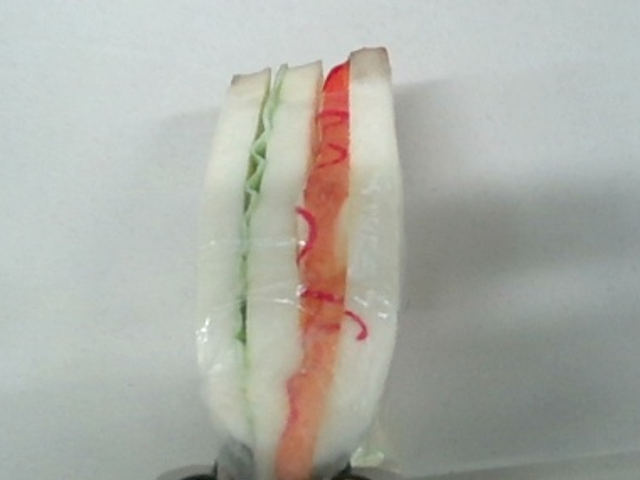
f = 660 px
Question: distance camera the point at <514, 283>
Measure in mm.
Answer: 251

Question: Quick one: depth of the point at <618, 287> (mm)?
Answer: 248

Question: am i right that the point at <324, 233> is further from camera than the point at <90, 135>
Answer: Nope

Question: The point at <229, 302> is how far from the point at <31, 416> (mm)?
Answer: 179

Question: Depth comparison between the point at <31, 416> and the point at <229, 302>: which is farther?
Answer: point at <31, 416>

